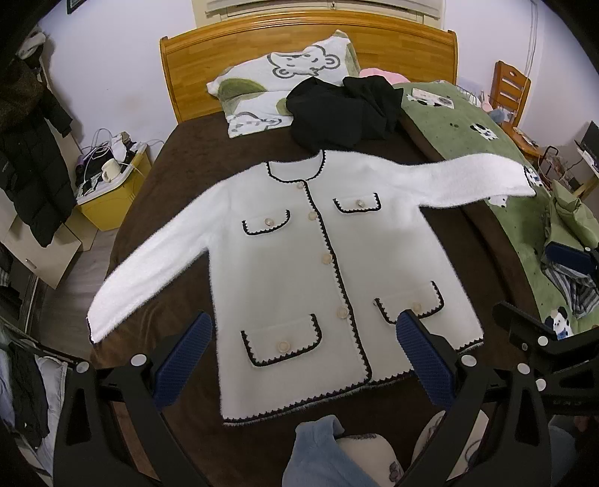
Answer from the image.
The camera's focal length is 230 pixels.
(1) Report the depth value at the white cardigan located at (x=300, y=270). Use centimetres. No need to be exact. Answer in JSON.
Solution: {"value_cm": 42}
(2) How far does the point at (x=179, y=320) sit from the white cardigan located at (x=300, y=270)? Use centimetres. No need to be exact. Answer in JSON.
Solution: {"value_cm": 25}
(3) Determine the additional camera distance of the point at (x=155, y=247) over the point at (x=428, y=309). Use centimetres. No need to be exact. Answer in JSON.
Solution: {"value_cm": 10}
(4) Please tell me the depth of the point at (x=207, y=393) as seen from the camera. Use centimetres. No need to be exact. Answer in JSON.
Solution: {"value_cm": 30}
(5) the depth at the point at (x=323, y=178)? Use centimetres. No need to be exact. Answer in JSON.
Solution: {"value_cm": 57}
(6) Does the camera see the point at (x=295, y=380) from a shorter distance than the point at (x=179, y=320)? Answer in JSON.
Solution: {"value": true}
(7) If I'm looking through this camera, how far away is the point at (x=196, y=375)? Use centimetres. No need to be exact. Answer in JSON.
Solution: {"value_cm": 32}
